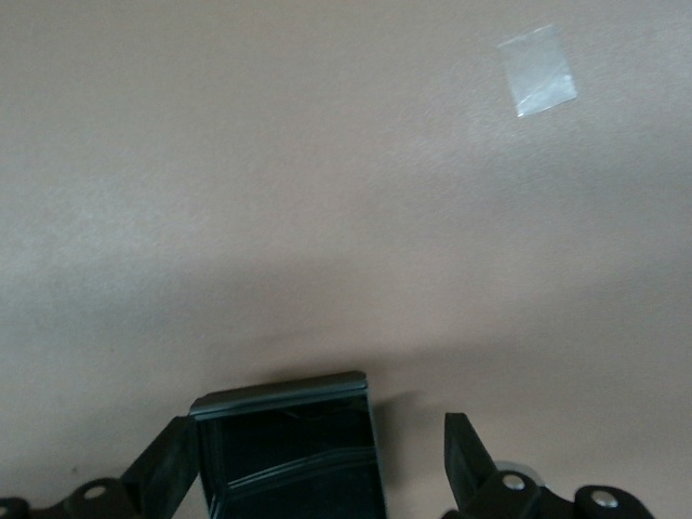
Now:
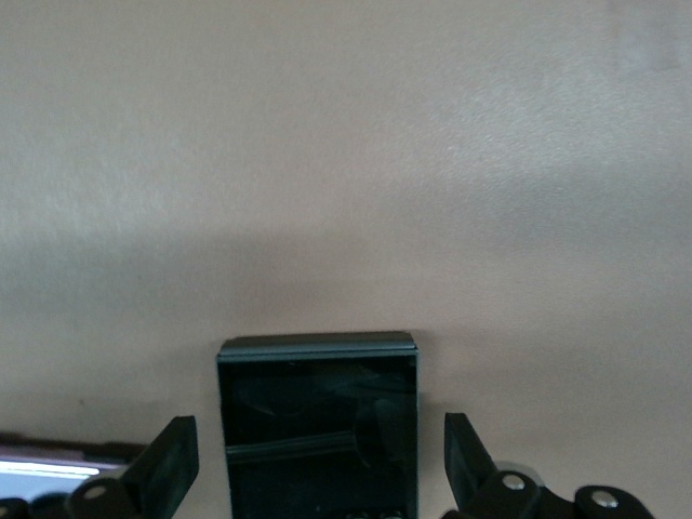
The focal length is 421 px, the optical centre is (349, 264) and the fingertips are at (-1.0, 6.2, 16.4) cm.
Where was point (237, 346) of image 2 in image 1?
[208, 403]
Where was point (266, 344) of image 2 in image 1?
[234, 398]
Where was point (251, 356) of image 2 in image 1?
[219, 412]
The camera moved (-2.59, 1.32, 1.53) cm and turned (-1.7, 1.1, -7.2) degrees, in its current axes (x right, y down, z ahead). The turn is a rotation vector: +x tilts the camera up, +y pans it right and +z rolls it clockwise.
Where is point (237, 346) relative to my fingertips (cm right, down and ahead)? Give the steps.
Same point in image 1: (208, 403)
Lens distortion: small
With the camera's turn undone = (208, 403) rotated by (1.7, -1.1, 7.2) degrees = (185, 371)
Disparity in x = 185 - 237 = -52 px
Pixels from centre = 185 - 349 = -164 px
Depth = (focal length * move right - pixels from centre * move ahead) / disparity = (421 * (-2.59) - (-164) * 1.53) / (-52) = (-1090.39 - (-250.92)) / (-52) = -839.47 / (-52) = 16.1 cm
Right of the camera = (x - centre x) * depth / focal length = (237 - 349) * 16.1 / 421 = -4.3 cm
Down from the camera = (y - centre y) * depth / focal length = (346 - 264) * 16.1 / 421 = 3.1 cm
From the fingertips = (right, down, depth) - fingertips = (-4.3, 3.1, 16.1) - (-1.0, 6.2, 16.4) = (-3.3, -3.1, -0.3) cm
Is that point where the fingertips would close? no
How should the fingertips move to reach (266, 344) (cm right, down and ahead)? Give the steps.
Same point in image 1: (234, 398)
Lens distortion: small
With the camera's turn undone = (234, 398) rotated by (1.7, -1.1, 7.2) degrees = (211, 369)
Disparity in x = 211 - 266 = -55 px
Pixels from centre = 211 - 349 = -138 px
Depth = (focal length * move right - pixels from centre * move ahead) / disparity = (421 * (-2.59) - (-138) * 1.53) / (-55) = (-1090.39 - (-211.14)) / (-55) = -879.25 / (-55) = 16.0 cm
Right of the camera = (x - centre x) * depth / focal length = (266 - 349) * 16.0 / 421 = -3.2 cm
Down from the camera = (y - centre y) * depth / focal length = (344 - 264) * 16.0 / 421 = 3.0 cm
From the fingertips = (right, down, depth) - fingertips = (-3.2, 3.0, 16.0) - (-1.0, 6.2, 16.4) = (-2.2, -3.2, -0.4) cm
Is that point where the fingertips would close? no
